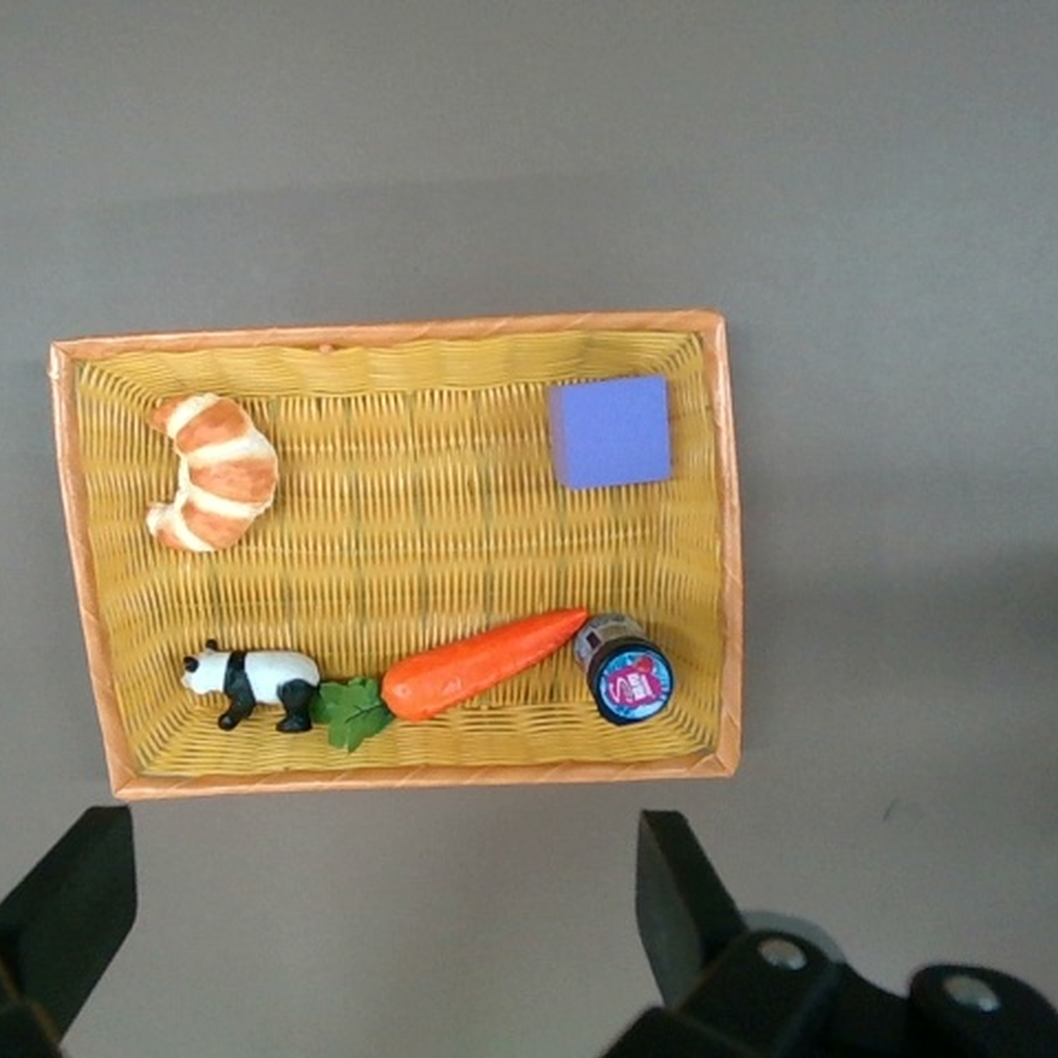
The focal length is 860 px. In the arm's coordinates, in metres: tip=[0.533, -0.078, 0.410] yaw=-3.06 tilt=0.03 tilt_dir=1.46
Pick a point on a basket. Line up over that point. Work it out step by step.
Basket: pixel (419, 527)
Going straight down, the gripper lands at: (427, 562)
Offset right in the picture ≈ -0.004 m
Offset up in the picture ≈ 0.023 m
Picture right, in the arm's axes = (cos(yaw), sin(yaw)) = (cos(-3.06), sin(-3.06)) = (-0.997, -0.082)
Picture up, in the arm's axes = (-sin(yaw), cos(yaw)) = (0.082, -0.997)
Move = offset right × picture right + offset up × picture up = -0.004 × (-0.997, -0.082) + 0.023 × (0.082, -0.997) = (0.006, -0.023) m
Target = tip + move = (0.533, -0.078) + (0.006, -0.023) = (0.539, -0.101) m
Length of the move = √(0.006² + (-0.023)²) = 0.024 m
Lined up to begin with (within 0.02 m)? 0.024 ≥ 0.02, so no
